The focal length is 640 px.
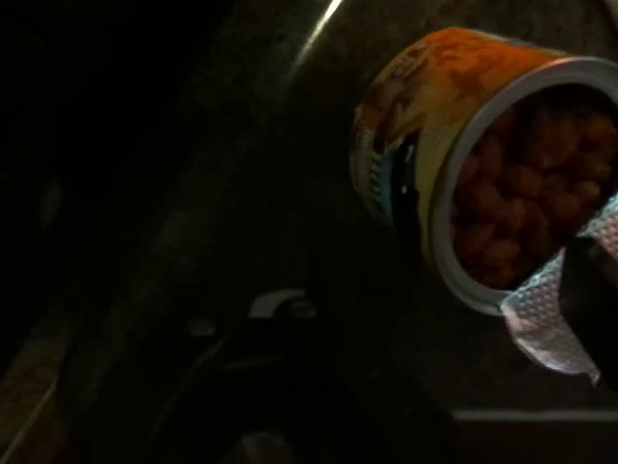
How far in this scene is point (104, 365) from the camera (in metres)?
0.250

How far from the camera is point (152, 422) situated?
93mm

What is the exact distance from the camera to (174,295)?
9.56 inches

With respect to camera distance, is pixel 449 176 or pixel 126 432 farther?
pixel 449 176

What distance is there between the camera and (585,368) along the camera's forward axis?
220 millimetres

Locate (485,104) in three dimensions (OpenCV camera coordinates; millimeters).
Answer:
(49, -36, 175)

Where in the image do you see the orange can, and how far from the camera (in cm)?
(468,68), 19.1 cm

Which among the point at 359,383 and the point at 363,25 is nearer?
the point at 359,383

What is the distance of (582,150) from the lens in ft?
0.698

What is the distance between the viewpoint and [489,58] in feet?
0.627

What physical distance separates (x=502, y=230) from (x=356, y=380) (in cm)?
13.1

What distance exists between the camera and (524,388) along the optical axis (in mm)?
344

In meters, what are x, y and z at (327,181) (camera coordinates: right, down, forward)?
(0.007, -0.019, 0.239)

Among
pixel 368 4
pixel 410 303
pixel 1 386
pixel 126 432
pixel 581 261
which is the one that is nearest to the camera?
pixel 126 432

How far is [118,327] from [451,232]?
13.1 centimetres

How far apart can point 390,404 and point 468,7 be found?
0.182 meters

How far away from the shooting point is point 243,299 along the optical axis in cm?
25.1
